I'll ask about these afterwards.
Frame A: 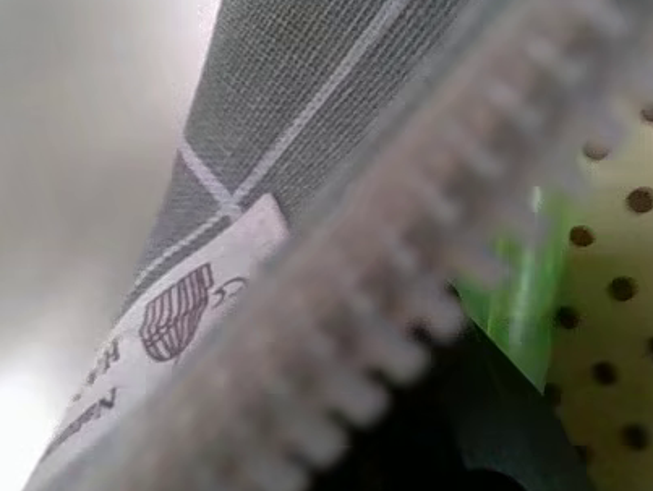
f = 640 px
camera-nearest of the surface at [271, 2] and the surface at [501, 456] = the surface at [501, 456]
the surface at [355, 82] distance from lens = 0.075 meters
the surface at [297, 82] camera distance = 0.084 meters
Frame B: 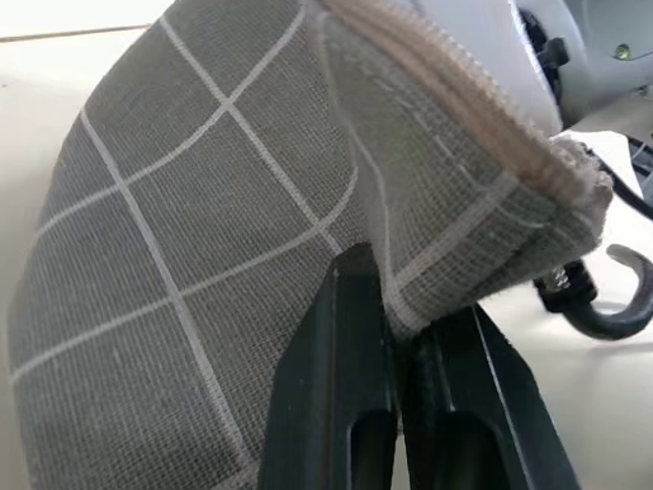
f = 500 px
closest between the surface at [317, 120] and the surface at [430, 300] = the surface at [430, 300]
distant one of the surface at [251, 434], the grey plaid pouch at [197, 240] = the grey plaid pouch at [197, 240]
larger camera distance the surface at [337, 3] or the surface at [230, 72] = the surface at [230, 72]
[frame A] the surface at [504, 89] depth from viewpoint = 0.067 meters
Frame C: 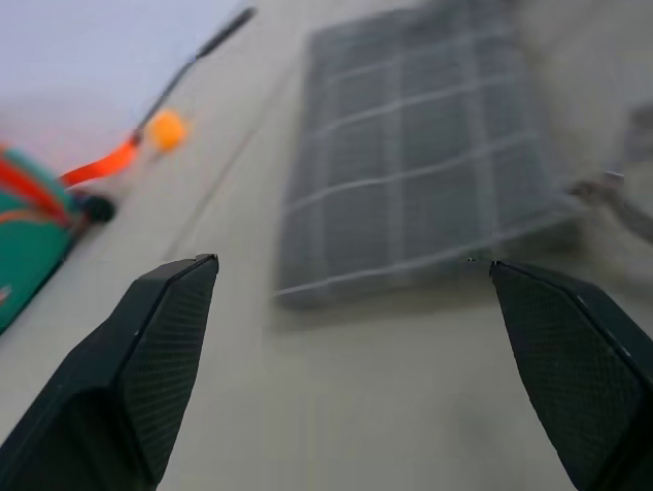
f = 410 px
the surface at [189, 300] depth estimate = 0.081 meters
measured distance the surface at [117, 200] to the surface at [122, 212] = 0.052 meters
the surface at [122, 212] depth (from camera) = 0.483 meters
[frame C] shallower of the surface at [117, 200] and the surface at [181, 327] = the surface at [181, 327]
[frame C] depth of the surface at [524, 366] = 0.087 meters
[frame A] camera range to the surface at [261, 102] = 0.088 meters
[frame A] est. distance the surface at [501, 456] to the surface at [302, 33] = 0.056 meters
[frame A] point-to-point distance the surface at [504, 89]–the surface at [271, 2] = 0.039 meters
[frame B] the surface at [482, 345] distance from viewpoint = 0.062 meters
